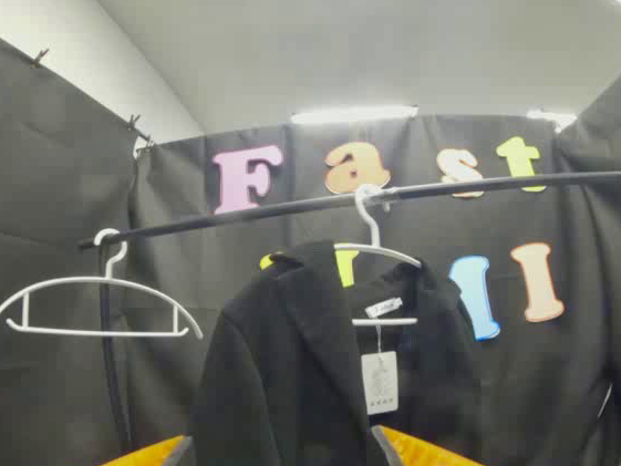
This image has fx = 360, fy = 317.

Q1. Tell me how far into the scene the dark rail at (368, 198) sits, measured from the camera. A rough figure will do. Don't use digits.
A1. forty-six centimetres

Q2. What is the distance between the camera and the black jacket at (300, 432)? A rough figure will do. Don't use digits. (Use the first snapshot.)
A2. thirty-one centimetres

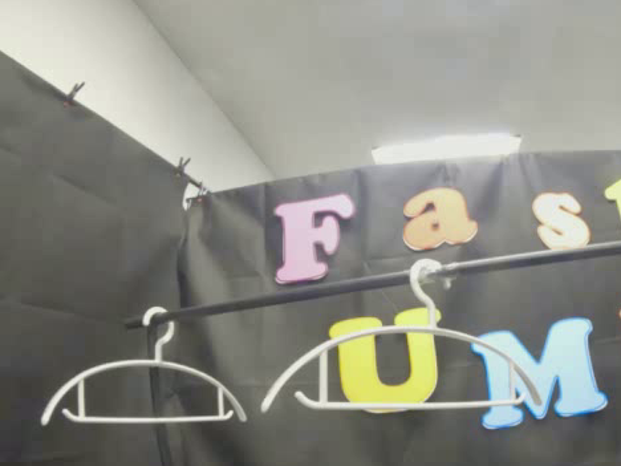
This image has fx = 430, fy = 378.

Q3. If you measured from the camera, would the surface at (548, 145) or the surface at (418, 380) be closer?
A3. the surface at (418, 380)

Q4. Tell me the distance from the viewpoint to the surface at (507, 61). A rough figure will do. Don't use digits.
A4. two hundred twenty-six centimetres

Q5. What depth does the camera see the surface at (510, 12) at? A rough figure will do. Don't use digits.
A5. one hundred ninety-two centimetres

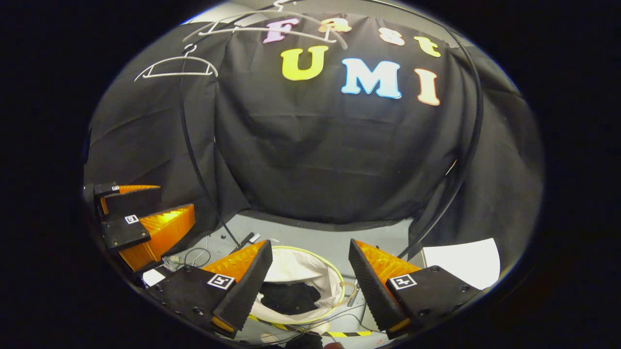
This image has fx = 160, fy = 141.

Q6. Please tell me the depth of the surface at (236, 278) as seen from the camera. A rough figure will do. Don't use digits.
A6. seven centimetres

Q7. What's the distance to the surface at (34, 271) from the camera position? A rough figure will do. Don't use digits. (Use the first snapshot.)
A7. seventy-five centimetres

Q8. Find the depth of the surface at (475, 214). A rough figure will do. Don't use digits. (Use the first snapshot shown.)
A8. one hundred eleven centimetres

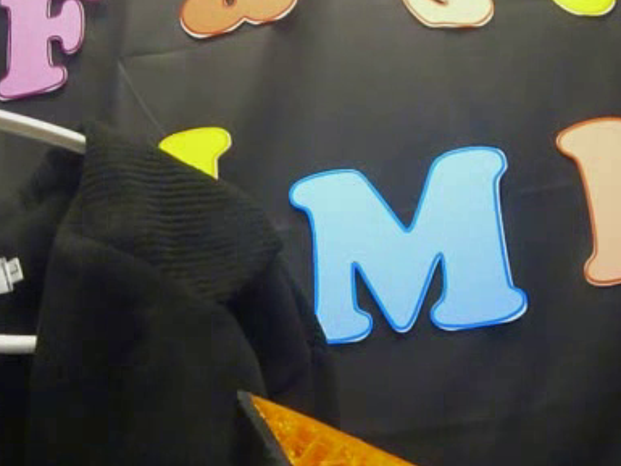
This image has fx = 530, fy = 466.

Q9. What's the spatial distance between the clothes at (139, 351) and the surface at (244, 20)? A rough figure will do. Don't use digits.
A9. eighty-five centimetres

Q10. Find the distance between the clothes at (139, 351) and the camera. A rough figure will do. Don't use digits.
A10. sixteen centimetres

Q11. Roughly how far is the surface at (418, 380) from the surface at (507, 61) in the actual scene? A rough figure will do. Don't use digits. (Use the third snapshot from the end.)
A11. two hundred thirty centimetres

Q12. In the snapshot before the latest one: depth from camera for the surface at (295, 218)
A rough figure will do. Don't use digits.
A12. one hundred six centimetres

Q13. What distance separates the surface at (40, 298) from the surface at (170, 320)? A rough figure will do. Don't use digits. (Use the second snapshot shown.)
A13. fifty-one centimetres

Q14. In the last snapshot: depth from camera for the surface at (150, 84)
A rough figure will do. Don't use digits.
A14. eighty-four centimetres

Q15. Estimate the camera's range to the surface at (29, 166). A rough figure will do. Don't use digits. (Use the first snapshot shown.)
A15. eighty centimetres

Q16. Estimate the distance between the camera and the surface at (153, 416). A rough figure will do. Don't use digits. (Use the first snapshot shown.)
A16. ninety-three centimetres

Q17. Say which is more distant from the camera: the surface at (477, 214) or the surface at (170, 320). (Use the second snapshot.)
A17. the surface at (477, 214)

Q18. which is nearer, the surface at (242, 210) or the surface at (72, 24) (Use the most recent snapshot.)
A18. the surface at (242, 210)

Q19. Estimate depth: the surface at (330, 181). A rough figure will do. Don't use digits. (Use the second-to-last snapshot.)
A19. eighty-eight centimetres

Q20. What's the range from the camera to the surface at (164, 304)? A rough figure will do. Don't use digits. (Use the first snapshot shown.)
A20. one hundred nine centimetres

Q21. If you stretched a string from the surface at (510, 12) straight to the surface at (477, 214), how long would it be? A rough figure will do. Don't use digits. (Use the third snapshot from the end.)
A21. one hundred sixty-six centimetres

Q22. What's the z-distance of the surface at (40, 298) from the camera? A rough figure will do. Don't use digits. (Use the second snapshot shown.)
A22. eighty-eight centimetres

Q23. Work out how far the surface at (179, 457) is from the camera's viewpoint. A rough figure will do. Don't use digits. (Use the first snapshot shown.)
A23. eleven centimetres

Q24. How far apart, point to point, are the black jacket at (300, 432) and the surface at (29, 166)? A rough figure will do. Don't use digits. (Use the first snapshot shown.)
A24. one hundred seven centimetres

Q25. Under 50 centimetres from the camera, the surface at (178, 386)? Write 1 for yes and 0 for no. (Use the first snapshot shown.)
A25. 0

